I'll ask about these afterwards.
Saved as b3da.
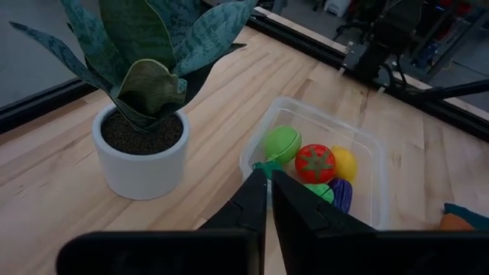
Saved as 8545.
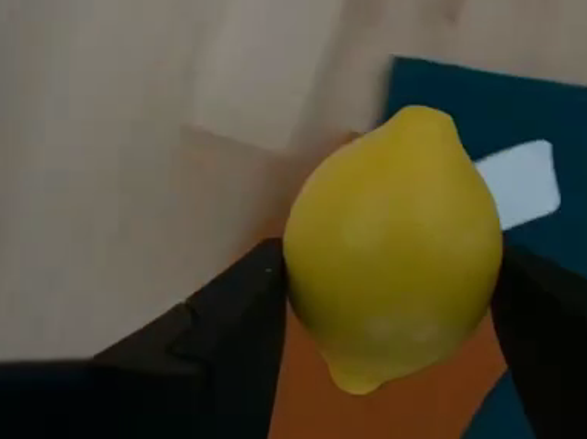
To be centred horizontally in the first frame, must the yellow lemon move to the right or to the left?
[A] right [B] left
[B]
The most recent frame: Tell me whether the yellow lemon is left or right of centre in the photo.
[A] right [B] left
[A]
